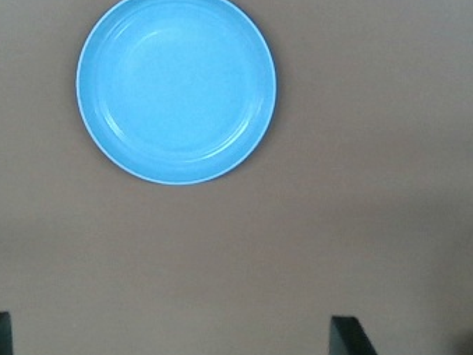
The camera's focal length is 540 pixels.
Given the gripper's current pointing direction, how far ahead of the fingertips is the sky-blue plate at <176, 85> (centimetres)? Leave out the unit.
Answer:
40.4
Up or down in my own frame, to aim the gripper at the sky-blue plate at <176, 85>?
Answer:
up
